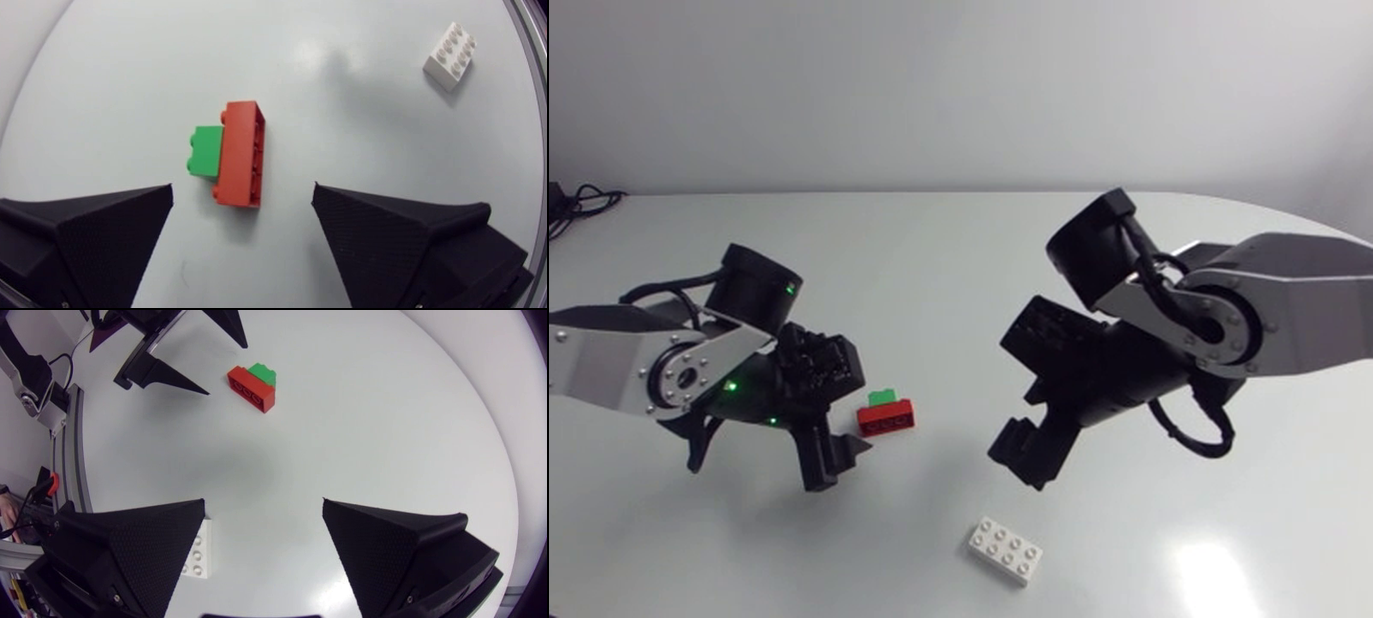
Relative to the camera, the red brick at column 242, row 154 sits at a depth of 0.13 metres.
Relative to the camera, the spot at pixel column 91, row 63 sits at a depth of 0.23 metres.
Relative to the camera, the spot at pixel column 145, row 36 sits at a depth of 0.22 metres.
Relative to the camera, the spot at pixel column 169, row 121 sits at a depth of 0.19 metres.
